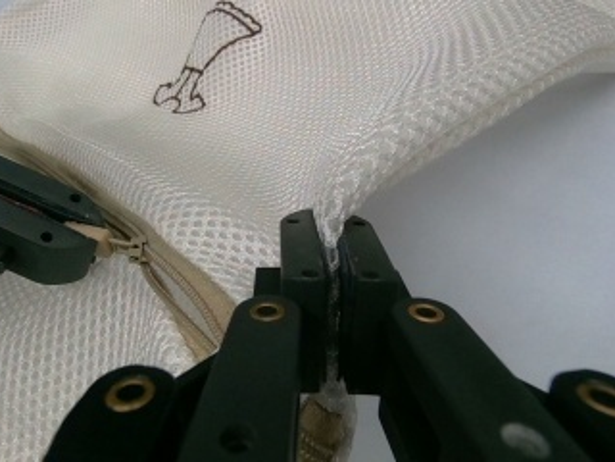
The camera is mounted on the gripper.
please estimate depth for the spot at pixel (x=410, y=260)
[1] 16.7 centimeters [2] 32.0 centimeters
[1]
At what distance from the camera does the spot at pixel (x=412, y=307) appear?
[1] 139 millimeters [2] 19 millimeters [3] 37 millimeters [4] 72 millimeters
[4]
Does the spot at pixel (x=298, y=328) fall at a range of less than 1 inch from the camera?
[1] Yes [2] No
[2]
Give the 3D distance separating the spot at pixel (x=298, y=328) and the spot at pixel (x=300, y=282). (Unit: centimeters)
1.2 centimeters.
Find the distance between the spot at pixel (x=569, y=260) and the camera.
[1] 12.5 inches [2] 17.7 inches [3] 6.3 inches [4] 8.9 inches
[3]
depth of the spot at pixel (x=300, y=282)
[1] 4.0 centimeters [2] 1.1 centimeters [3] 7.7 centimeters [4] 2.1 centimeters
[3]
